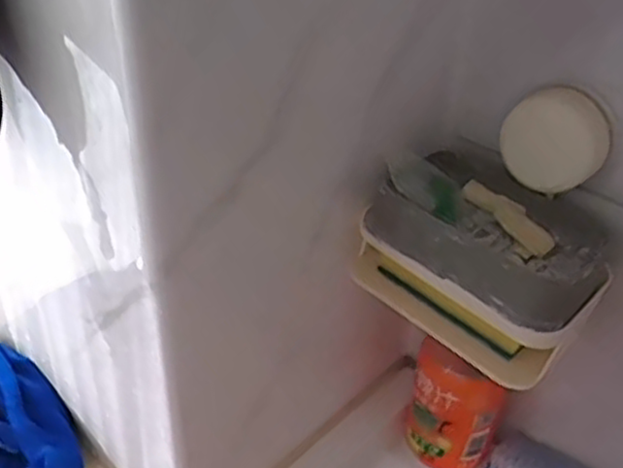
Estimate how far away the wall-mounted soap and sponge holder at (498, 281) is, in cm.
43.6
